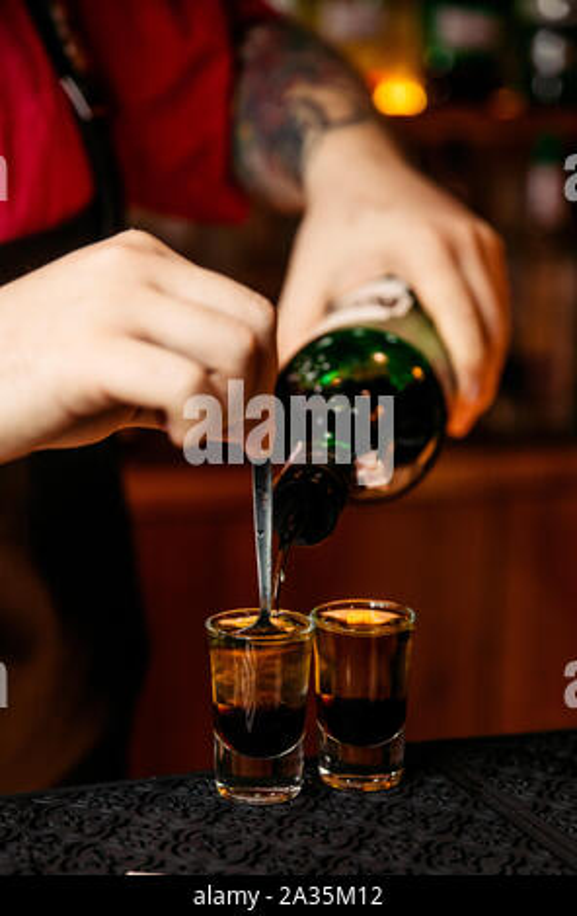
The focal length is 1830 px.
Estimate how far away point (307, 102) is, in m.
0.883
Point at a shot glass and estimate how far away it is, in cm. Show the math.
Pixel: (361, 690)
Endpoints: (361, 790), (363, 599)
Span in the image = √((363 − 361)² + (790 − 599)²) = 191 px
Actual span ≈ 7.0 cm
Depth = focal length × actual span / span in the image = 1830 × 7.0 / 191 = 67.1 cm
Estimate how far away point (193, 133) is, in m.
0.906
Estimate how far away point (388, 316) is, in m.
0.750
